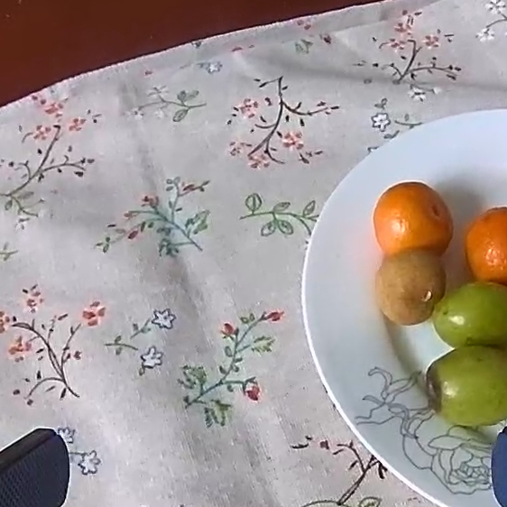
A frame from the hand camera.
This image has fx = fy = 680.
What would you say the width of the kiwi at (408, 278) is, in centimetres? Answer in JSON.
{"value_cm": 2.6}
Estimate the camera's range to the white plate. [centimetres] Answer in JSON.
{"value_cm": 24.0}
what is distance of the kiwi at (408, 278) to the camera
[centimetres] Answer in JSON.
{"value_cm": 23.9}
